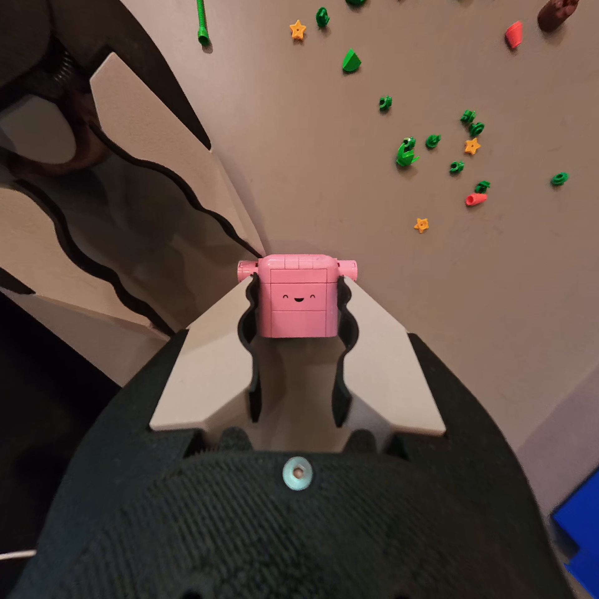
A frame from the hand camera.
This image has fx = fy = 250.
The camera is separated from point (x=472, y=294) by 18.6 centimetres.
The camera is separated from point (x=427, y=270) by 18.3 centimetres.
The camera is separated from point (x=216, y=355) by 8.1 centimetres.
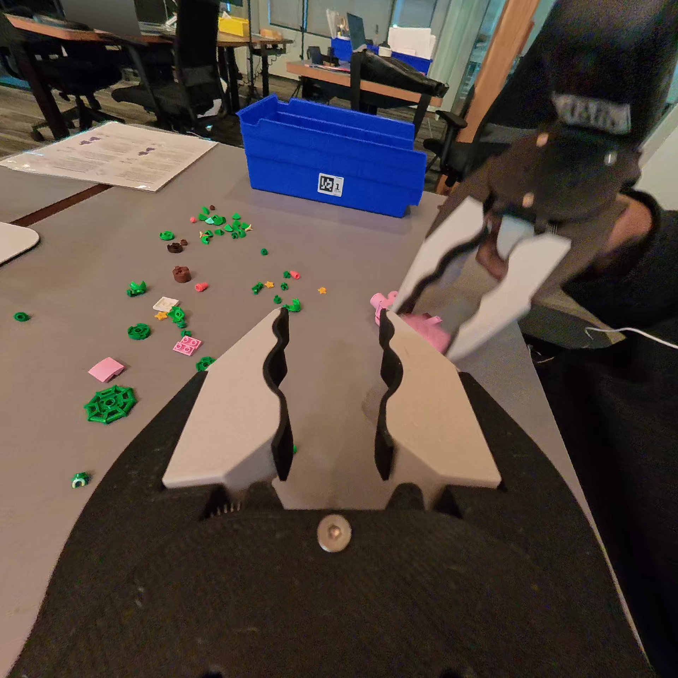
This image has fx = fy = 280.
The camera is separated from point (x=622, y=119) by 14.5 centimetres.
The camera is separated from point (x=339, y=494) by 18.7 centimetres.
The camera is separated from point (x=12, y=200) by 35.2 centimetres.
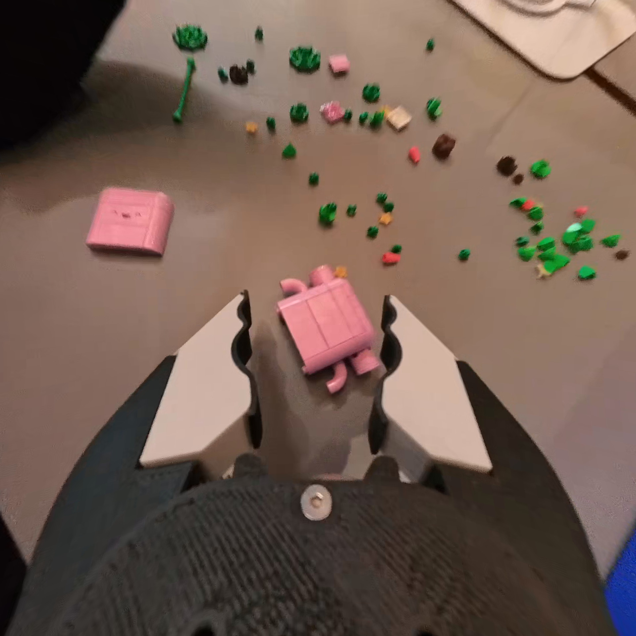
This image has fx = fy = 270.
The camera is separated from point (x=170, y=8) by 25.2 centimetres.
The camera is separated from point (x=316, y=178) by 21.0 centimetres.
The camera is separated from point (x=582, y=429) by 17.9 centimetres.
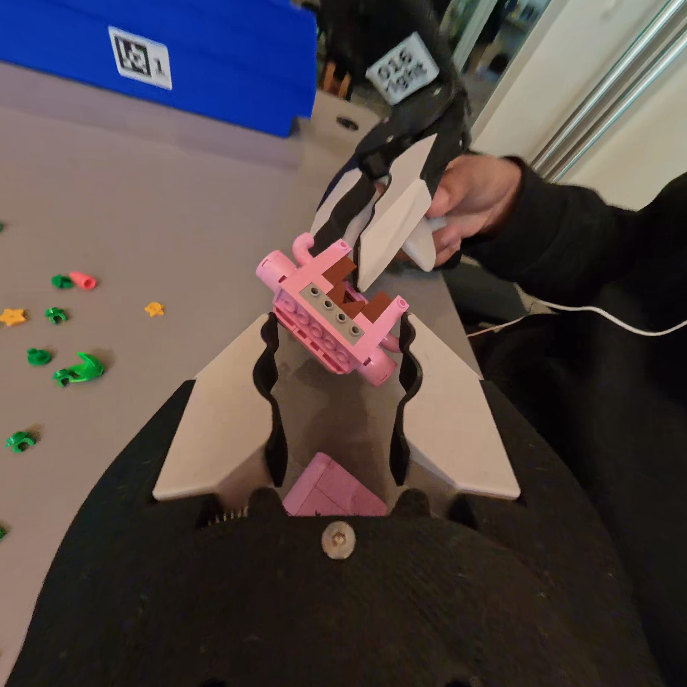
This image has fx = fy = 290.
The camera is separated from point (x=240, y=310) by 19.2 centimetres.
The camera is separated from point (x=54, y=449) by 12.5 centimetres.
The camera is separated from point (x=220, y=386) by 8.8 centimetres.
